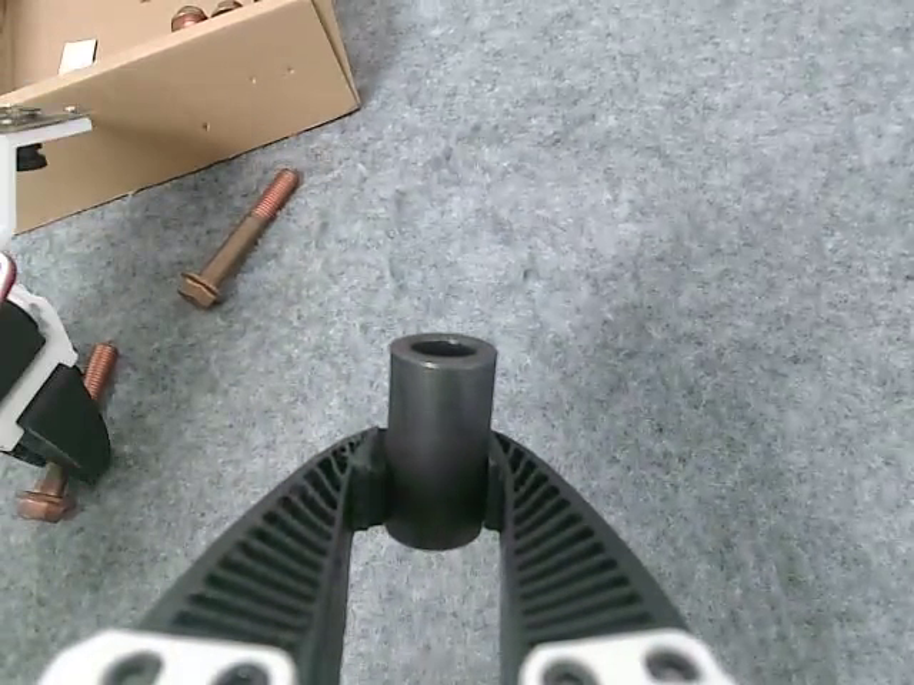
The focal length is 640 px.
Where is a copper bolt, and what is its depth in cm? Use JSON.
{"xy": [197, 288], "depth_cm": 27.2}
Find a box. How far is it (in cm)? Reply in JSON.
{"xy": [182, 100], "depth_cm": 27.5}
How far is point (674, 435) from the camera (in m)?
0.239
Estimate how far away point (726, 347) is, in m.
0.249
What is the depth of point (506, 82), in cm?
30.8
